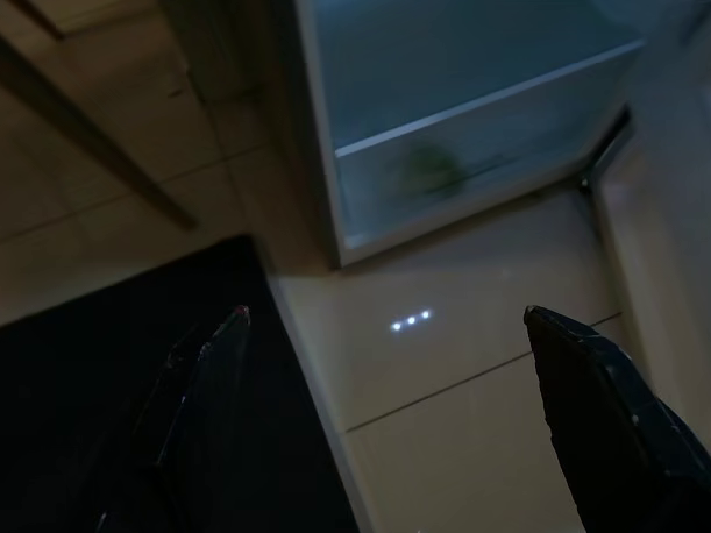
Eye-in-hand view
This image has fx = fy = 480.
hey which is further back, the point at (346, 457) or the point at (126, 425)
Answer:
The point at (346, 457)
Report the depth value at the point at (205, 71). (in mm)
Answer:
~870 mm
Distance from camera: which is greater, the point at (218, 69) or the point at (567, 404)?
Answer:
The point at (218, 69)
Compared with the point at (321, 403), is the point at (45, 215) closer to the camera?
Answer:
No
